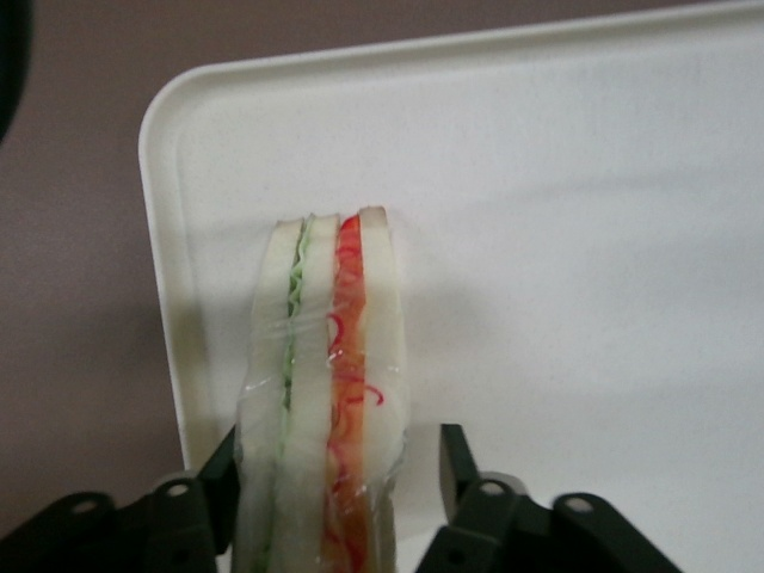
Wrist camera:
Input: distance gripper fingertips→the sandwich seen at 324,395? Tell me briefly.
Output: The sandwich seen at 324,395 lies roughly 3.4 centimeters from the fingertips.
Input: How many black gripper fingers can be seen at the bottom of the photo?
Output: There are two gripper fingers.
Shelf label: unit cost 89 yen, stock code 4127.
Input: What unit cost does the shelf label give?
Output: 89 yen
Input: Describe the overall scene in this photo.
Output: A wrapped sandwich with green and orange-red fillings lies on a white tray with rounded corners. Two black gripper fingers reach in from the bottom edge on either side of it. The tray rests on a plain brownish surface.
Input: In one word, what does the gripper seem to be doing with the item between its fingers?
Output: Grasping
